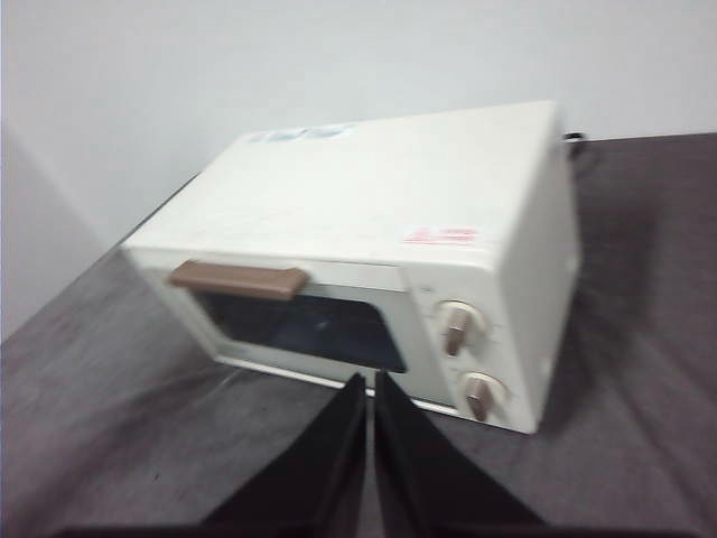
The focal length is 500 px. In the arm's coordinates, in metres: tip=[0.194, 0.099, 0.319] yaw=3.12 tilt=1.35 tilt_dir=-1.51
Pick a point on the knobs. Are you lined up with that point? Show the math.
Knobs: at (457, 327)
Going straight down, the gripper lands: below the picture
Error right in the picture: about 0.013 m
Error up in the picture: about 0.155 m
Picture right, in the arm's axes = (cos(yaw), sin(yaw)) = (cos(3.12), sin(3.12)) = (-1.000, 0.022)
Picture up, in the arm's axes = (-sin(yaw), cos(yaw)) = (-0.022, -1.000)
Move = error right * picture right + error up * picture up = 0.013 * (-1.000, 0.022) + 0.155 * (-0.022, -1.000) = (-0.016, -0.155) m
Target = tip + move = (0.194, 0.099) + (-0.016, -0.155) = (0.178, -0.056) m
Length of the move = sqrt((-0.016)^2 + (-0.155)^2) = 0.156 m
Lined up (within 0.02 m)? 0.156 >= 0.02, so no
